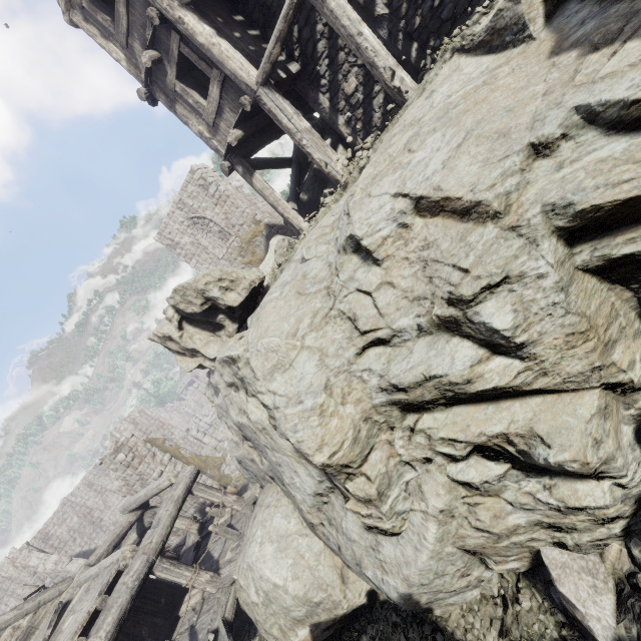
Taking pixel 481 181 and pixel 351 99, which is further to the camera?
pixel 351 99

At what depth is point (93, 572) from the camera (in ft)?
27.8

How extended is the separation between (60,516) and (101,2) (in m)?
35.5

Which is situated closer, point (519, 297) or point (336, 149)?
point (519, 297)

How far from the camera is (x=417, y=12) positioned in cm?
738

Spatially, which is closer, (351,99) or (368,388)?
(368,388)

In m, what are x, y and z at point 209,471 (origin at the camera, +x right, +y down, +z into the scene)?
(-5.95, 8.11, 17.23)

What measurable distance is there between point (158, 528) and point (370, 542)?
21.9ft

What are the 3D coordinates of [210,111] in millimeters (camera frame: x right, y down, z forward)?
(-2986, -5686, 8727)

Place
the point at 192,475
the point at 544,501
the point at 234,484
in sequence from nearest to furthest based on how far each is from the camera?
the point at 544,501
the point at 192,475
the point at 234,484

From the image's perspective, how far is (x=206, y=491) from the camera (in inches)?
417

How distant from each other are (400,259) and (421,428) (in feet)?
7.95

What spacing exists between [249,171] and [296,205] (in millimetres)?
1694

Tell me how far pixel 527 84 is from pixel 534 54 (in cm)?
61

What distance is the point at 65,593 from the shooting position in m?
8.52

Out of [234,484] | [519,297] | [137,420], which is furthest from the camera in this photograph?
[137,420]

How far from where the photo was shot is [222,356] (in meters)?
7.02

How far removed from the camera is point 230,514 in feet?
36.6

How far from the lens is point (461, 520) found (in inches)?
182

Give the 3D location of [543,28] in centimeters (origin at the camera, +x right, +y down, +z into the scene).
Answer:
(282, -370, 406)

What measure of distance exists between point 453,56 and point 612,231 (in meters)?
3.74

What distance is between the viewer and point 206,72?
8.15 m

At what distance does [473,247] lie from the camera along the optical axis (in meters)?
3.69
